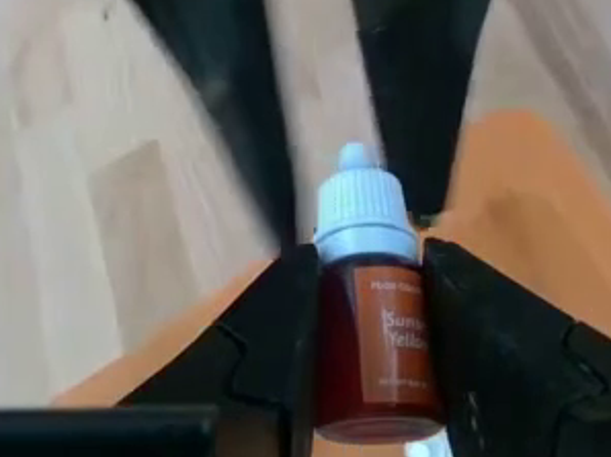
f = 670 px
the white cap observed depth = 0.101 m
